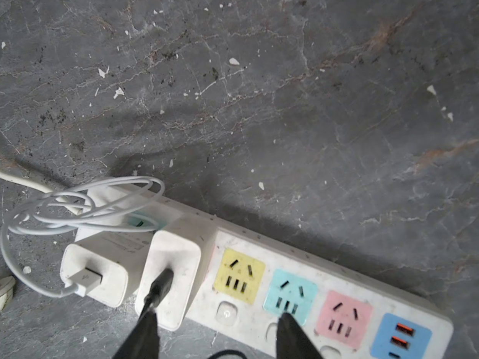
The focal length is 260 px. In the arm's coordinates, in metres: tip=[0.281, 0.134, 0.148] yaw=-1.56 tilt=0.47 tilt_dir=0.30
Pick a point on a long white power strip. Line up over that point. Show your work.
Long white power strip: at (254, 314)
Spot straight below the gripper: (242, 243)
Error right in the image ~ 0.009 m
Error up in the image ~ -0.053 m
Image right, in the arm's axes = (cos(yaw), sin(yaw)) = (cos(-1.56), sin(-1.56)) = (0.011, -1.000)
Image up, in the arm's axes = (-sin(yaw), cos(yaw)) = (1.000, 0.011)
Move = error right * image right + error up * image up = 0.009 * (0.011, -1.000) + (-0.053) * (1.000, 0.011) = (-0.053, -0.010) m
New position = tip + move = (0.281, 0.134) + (-0.053, -0.010) = (0.228, 0.124) m
Length of the move = sqrt((-0.053)**2 + (-0.010)**2) = 0.054 m
Lined up already (within 0.02 m)? 0.054 >= 0.02, so no
